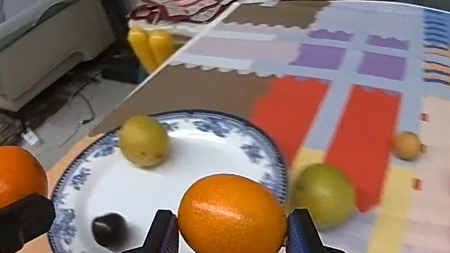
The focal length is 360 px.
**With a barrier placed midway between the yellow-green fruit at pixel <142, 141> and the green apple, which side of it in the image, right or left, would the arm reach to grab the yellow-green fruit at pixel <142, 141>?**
left

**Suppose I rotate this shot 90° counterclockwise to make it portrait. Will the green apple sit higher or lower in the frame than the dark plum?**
higher

